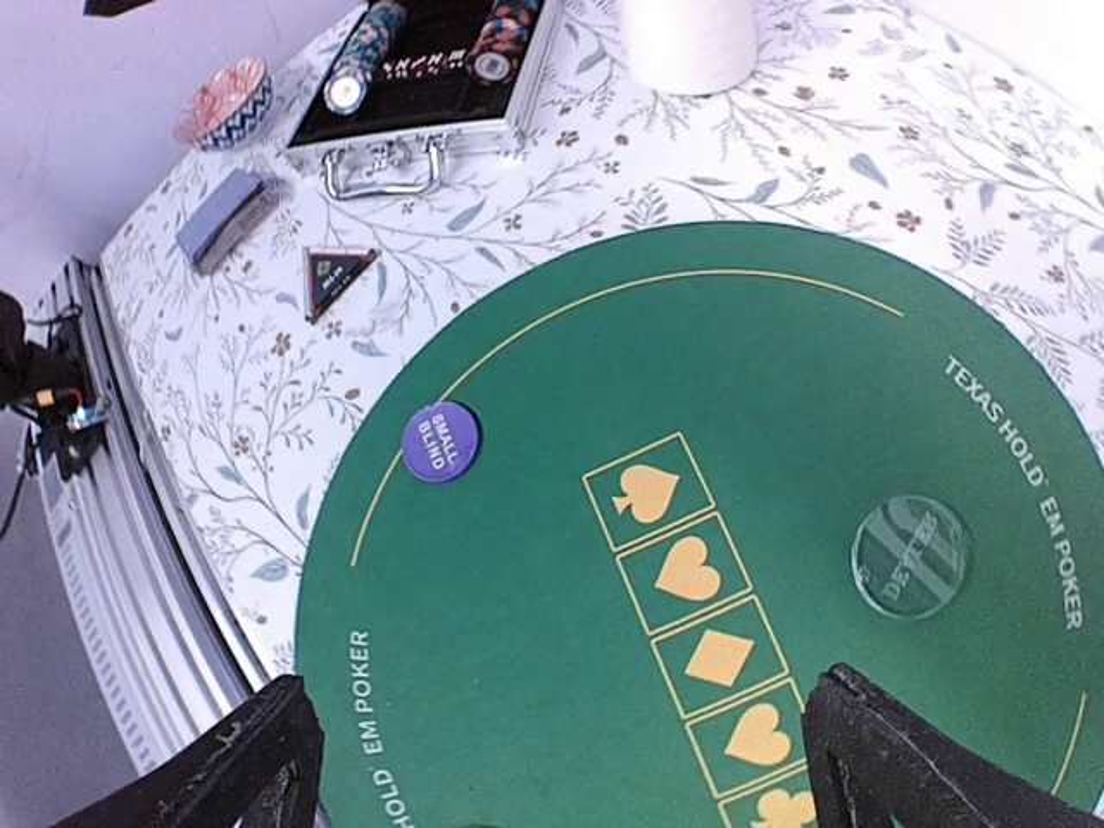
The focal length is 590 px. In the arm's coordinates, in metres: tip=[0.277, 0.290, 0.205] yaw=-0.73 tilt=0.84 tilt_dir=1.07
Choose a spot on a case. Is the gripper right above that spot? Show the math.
Case: at (420, 119)
Going straight down, the gripper lands at: (659, 654)
Error right in the picture ≈ -0.132 m
Error up in the picture ≈ 0.347 m
Picture right, in the arm's axes = (cos(yaw), sin(yaw)) = (cos(-0.73), sin(-0.73)) = (0.745, -0.667)
Picture up, in the arm's axes = (-sin(yaw), cos(yaw)) = (0.667, 0.745)
Move = error right · picture right + error up · picture up = -0.132 · (0.745, -0.667) + 0.347 · (0.667, 0.745) = (0.133, 0.347) m
New position = tip + move = (0.277, 0.290) + (0.133, 0.347) = (0.410, 0.637) m
Distance to move = √(0.133² + 0.347²) = 0.372 m
Lined up (within 0.02 m)? 0.372 ≥ 0.02, so no
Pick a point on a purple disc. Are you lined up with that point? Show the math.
Purple disc: at (442, 432)
Going straight down, the gripper lands at: (659, 654)
Error right in the picture ≈ -0.111 m
Error up in the picture ≈ 0.123 m
Picture right, in the arm's axes = (cos(yaw), sin(yaw)) = (cos(-0.73), sin(-0.73)) = (0.745, -0.667)
Picture up, in the arm's axes = (-sin(yaw), cos(yaw)) = (0.667, 0.745)
Move = error right · picture right + error up · picture up = -0.111 · (0.745, -0.667) + 0.123 · (0.667, 0.745) = (-0.001, 0.166) m
New position = tip + move = (0.277, 0.290) + (-0.001, 0.166) = (0.276, 0.456) m
Distance to move = √((-0.001)² + 0.166²) = 0.166 m
Lined up (within 0.02 m)? 0.166 ≥ 0.02, so no
